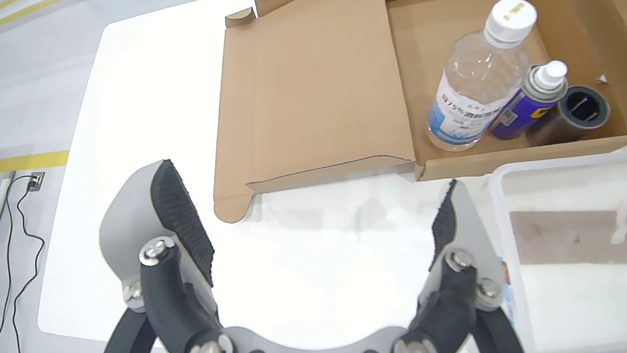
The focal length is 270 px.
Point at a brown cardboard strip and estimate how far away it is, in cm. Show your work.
Pixel: (549, 243)
Edge pixels: (606, 210), (607, 263)
Span in pixels = √((607 - 606)² + (263 - 210)²) = 53 px
Actual span ≈ 5.8 cm
Depth = focal length · actual span / span in pixels = 270 · 5.8 / 53 = 29.5 cm
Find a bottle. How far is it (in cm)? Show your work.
Pixel: (488, 63)
Edge pixels: (449, 58), (516, 90)
Span in pixels = √((516 - 449)² + (90 - 58)²) = 74 px
Actual span ≈ 6.3 cm
Depth = focal length · actual span / span in pixels = 270 · 6.3 / 74 = 23.0 cm
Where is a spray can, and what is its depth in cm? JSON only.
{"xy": [544, 84], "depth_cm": 24.3}
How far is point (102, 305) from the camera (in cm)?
37.9
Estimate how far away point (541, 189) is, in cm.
31.2
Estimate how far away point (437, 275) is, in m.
0.088
